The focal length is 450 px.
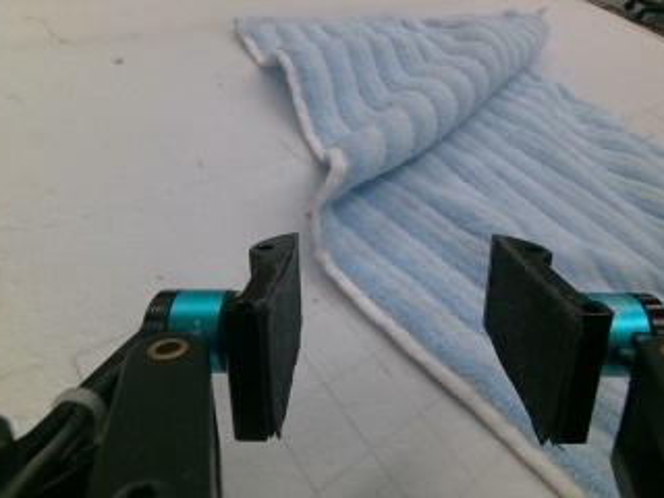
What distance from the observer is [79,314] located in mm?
147

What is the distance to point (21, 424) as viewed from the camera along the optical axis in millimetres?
121

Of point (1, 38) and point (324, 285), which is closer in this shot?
point (324, 285)

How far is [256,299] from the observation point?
0.240 ft

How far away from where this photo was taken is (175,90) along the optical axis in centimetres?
24.5

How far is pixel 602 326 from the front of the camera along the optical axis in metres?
0.069

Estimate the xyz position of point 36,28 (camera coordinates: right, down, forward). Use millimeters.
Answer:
(-171, -128, 266)

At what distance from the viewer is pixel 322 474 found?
4.89 inches

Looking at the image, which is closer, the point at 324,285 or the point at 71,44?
the point at 324,285

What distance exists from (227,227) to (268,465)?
0.304ft

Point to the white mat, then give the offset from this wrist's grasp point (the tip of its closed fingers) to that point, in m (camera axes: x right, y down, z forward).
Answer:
(67,156), offset (-0.127, -0.047, 0.083)

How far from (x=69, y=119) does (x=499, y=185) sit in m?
0.211

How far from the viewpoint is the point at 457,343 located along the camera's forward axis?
0.160m

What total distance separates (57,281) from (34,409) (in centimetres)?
4.5

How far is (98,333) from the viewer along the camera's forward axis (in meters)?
0.143

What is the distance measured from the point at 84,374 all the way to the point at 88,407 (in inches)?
3.18

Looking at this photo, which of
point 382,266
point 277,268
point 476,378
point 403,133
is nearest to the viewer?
point 277,268

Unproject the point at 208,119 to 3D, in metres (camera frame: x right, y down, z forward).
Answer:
(-0.062, -0.066, 0.231)
